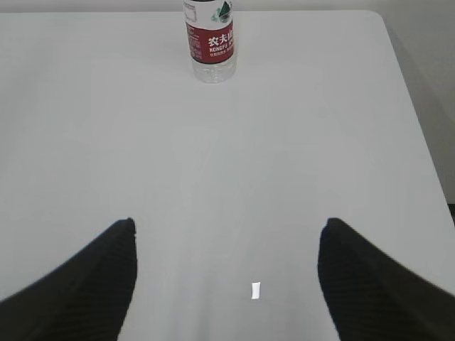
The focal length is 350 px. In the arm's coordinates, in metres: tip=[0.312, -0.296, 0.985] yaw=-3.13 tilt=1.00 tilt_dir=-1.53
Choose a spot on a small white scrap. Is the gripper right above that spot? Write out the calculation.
Small white scrap: pixel (255, 290)
Going straight down, the gripper lands at: (232, 320)
Gap right in the image ≈ 0.021 m
Gap up in the image ≈ 0.025 m
Image right, in the arm's axes = (cos(yaw), sin(yaw)) = (cos(-3.13), sin(-3.13)) = (-1.000, -0.012)
Image up, in the arm's axes = (-sin(yaw), cos(yaw)) = (0.012, -1.000)
Move = gap right · image right + gap up · image up = 0.021 · (-1.000, -0.012) + 0.025 · (0.012, -1.000) = (-0.021, -0.025) m
Target = tip + move = (0.312, -0.296) + (-0.021, -0.025) = (0.291, -0.321) m
Length of the move = √((-0.021)² + (-0.025)²) = 0.033 m
Lined up (within 0.02 m)? 0.033 ≥ 0.02, so no
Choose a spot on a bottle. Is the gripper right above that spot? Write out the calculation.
Bottle: pixel (210, 40)
Going straight down, the gripper lands at: (232, 320)
Gap right in the image ≈ -0.020 m
Gap up in the image ≈ 0.325 m
Image right, in the arm's axes = (cos(yaw), sin(yaw)) = (cos(-3.13), sin(-3.13)) = (-1.000, -0.012)
Image up, in the arm's axes = (-sin(yaw), cos(yaw)) = (0.012, -1.000)
Move = gap right · image right + gap up · image up = -0.020 · (-1.000, -0.012) + 0.325 · (0.012, -1.000) = (0.024, -0.325) m
Target = tip + move = (0.312, -0.296) + (0.024, -0.325) = (0.336, -0.621) m
Length of the move = √(0.024² + (-0.325)²) = 0.326 m
Lined up (within 0.02 m)? 0.326 ≥ 0.02, so no
